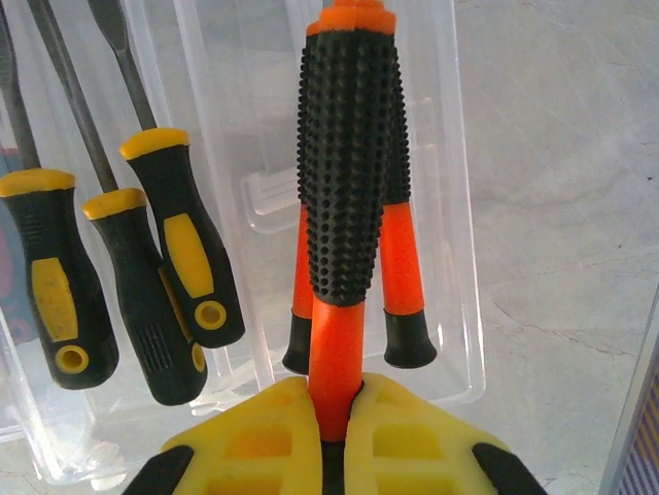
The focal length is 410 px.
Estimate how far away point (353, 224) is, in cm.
7.0
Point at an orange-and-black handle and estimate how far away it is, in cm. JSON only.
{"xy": [351, 74], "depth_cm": 6.3}
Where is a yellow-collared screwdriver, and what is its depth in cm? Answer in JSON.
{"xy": [67, 299], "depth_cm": 10.5}
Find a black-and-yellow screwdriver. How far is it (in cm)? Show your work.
Position in the image: (172, 361)
Endpoints: (84, 209), (137, 190)
Size in the image = √((137 - 84)² + (209 - 190)²) = 56 px
True size ≈ 1.4 cm
Depth = focal length × true size / size in the image = 410 × 1.4 / 56 = 10.2 cm
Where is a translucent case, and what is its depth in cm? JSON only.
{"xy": [218, 61], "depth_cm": 20.7}
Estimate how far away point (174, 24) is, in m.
0.202
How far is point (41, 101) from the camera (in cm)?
18.5
